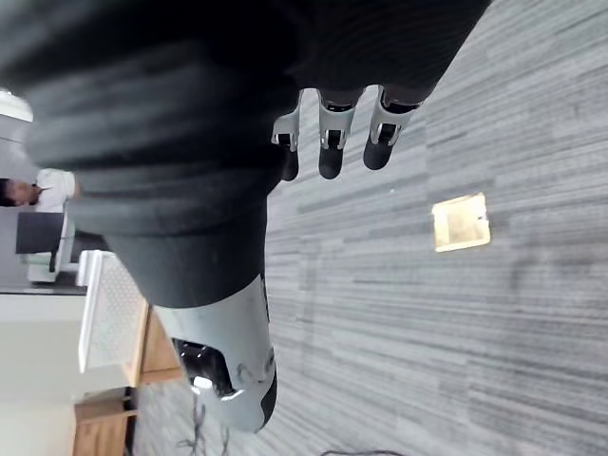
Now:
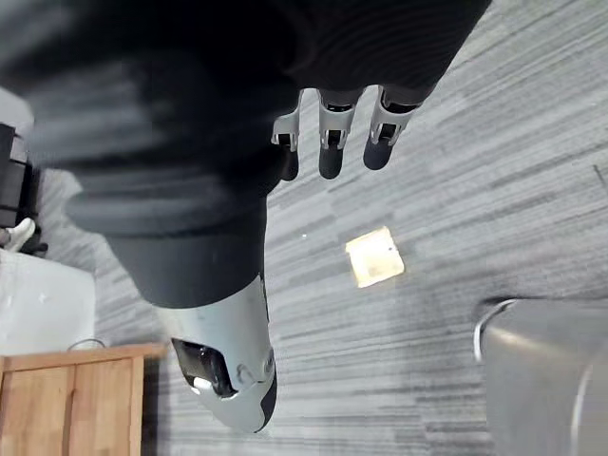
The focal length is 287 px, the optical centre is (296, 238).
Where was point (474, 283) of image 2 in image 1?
[565, 270]
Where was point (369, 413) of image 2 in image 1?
[419, 361]
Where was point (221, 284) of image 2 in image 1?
on the gripper
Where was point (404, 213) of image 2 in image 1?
[507, 180]
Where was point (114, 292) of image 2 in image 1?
hidden
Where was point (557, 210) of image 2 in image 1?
out of view
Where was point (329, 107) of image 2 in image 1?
on the gripper
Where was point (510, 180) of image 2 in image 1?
out of view
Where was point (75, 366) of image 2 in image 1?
hidden
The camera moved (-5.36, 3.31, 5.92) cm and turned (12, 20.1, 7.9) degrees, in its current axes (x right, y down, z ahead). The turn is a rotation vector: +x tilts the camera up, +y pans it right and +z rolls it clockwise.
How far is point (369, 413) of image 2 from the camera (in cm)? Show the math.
In image 1: (419, 361)
Lens distortion: small
Without the rotation = (419, 361) rotated by (-12, -20.1, -7.9) degrees = (338, 412)
Disparity in x = 338 - 369 = -31 px
Pixels from centre = 338 - 296 = 42 px
Depth = (focal length * move right - pixels from centre * move ahead) / disparity = (287 * (-5.36) - 42 * 5.92) / (-31) = (-1538.32 - 248.64) / (-31) = -1786.96 / (-31) = 57.6 cm
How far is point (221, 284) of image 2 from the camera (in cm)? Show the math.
In image 1: it moves with the camera, so can't triangulate
Estimated depth: about 6.0 cm
